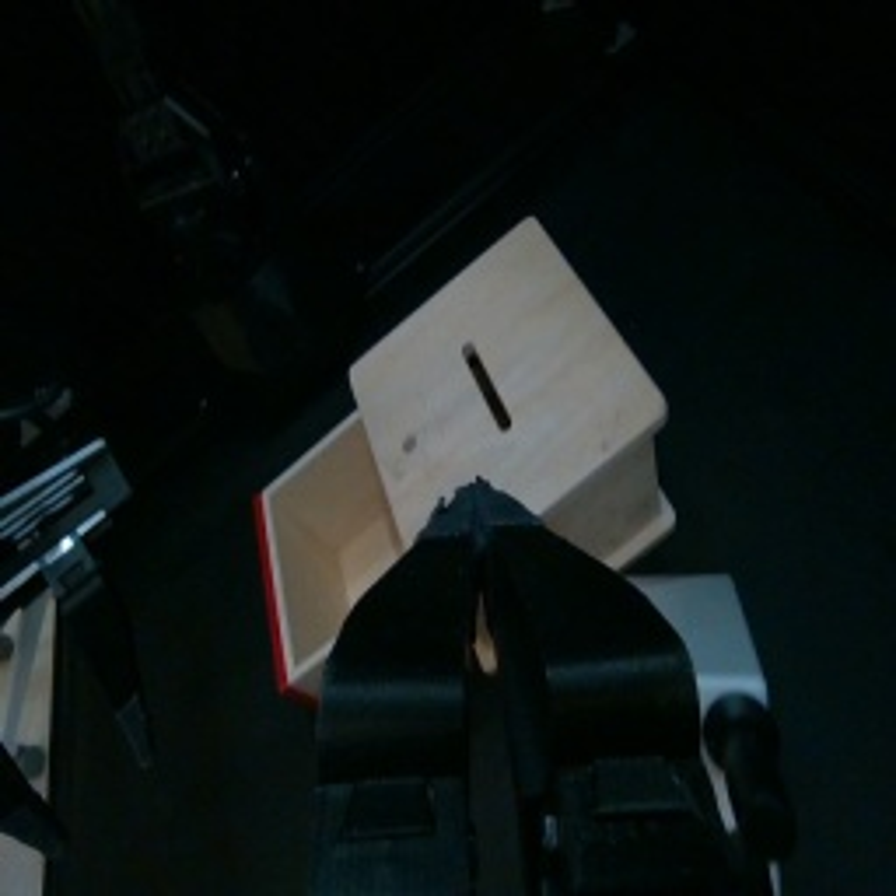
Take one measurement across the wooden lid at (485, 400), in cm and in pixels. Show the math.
True span ≈ 14.1 cm
Opposite edges: (419, 312), (557, 497)
Span in the image = √((557 − 419)² + (497 − 312)²) = 231 px
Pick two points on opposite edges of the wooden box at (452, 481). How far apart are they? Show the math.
True span ≈ 24.4 cm
Opposite edges: (271, 613), (627, 354)
Span in the image = √((627 − 271)² + (613 − 354)²) = 440 px
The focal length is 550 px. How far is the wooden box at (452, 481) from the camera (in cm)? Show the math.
Distance = focal length × true span ÷ span in the image = 550 × 24.4 ÷ 440 = 30.5 cm
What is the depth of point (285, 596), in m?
0.350
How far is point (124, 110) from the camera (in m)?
0.468
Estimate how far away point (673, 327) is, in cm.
42.6
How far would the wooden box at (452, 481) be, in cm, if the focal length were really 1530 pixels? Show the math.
Distance = focal length × true span ÷ span in the image = 1530 × 24.4 ÷ 440 = 84.8 cm
